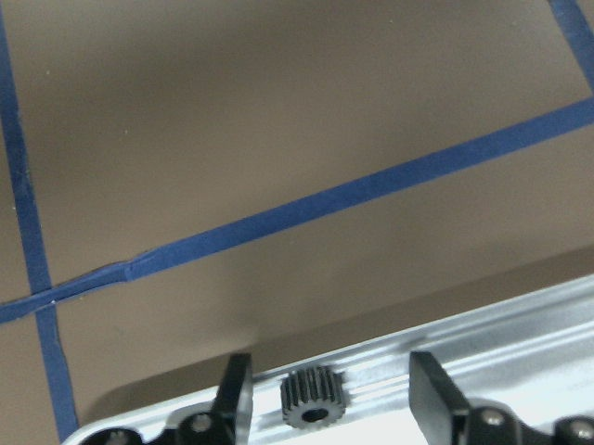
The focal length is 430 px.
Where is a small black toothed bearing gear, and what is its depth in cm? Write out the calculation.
Pixel: (312, 394)
Edges: (282, 402), (342, 393)
Size in the image = sqrt((342 - 282)^2 + (402 - 393)^2) = 61 px
True size: about 2.1 cm
Distance from the camera = focal length * true size / size in the image = 430 * 2.1 / 61 = 14.8 cm
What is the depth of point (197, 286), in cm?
17.6
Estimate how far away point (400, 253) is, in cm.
16.5
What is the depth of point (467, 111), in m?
0.170
